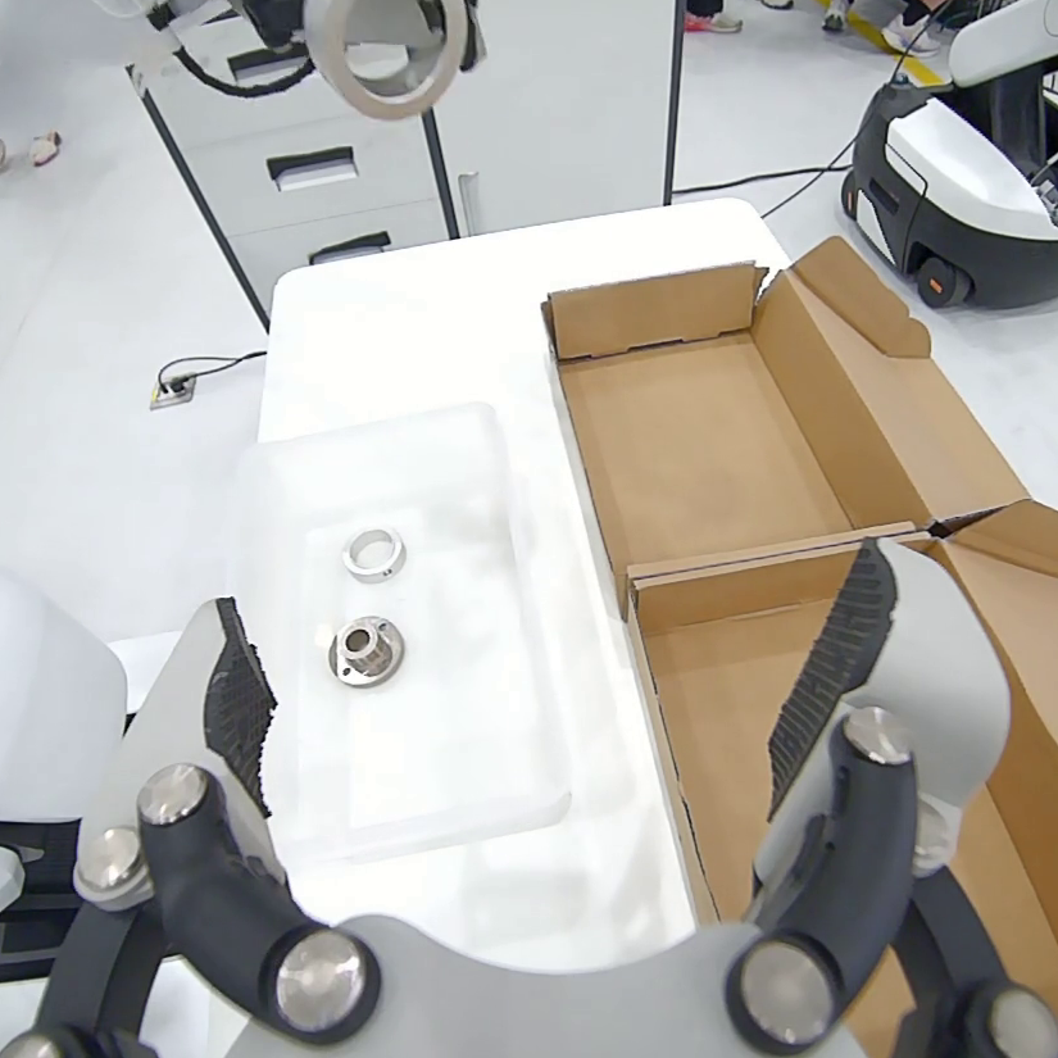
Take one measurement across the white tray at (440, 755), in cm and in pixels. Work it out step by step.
Actual span ≈ 31.3 cm
Edges: (351, 429), (429, 847)
Apparent span = √((429 - 351)² + (847 - 429)²) = 425 px
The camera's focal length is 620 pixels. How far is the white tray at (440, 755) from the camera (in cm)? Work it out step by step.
Distance from the camera = focal length × actual span / apparent span = 620 × 31.3 / 425 = 45.7 cm
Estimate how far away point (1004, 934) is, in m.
0.34
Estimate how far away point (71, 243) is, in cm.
206.5
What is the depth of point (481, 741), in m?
0.43
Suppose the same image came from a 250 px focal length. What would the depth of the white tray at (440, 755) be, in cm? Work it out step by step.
Distance from the camera = focal length × actual span / apparent span = 250 × 31.3 / 425 = 18.4 cm
